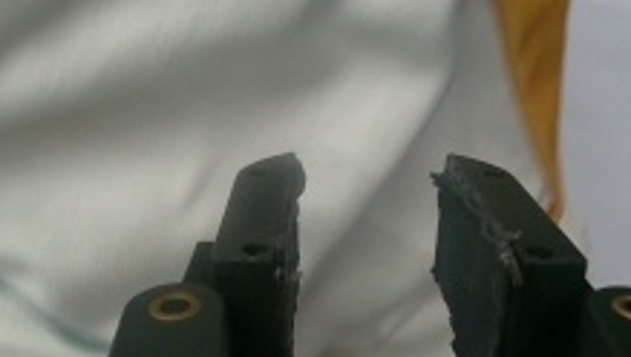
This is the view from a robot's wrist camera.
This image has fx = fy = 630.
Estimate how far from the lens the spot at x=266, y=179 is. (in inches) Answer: Estimated at 4 inches.
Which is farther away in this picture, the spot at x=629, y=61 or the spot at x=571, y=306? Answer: the spot at x=629, y=61
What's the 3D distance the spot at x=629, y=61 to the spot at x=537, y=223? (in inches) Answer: About 10 inches apart.
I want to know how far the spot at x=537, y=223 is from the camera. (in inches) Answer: Its depth is about 3 inches.
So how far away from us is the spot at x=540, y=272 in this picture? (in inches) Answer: About 3 inches from the camera.
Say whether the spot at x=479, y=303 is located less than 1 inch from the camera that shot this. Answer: No
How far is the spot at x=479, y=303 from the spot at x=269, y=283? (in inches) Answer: Approximately 1 inch.
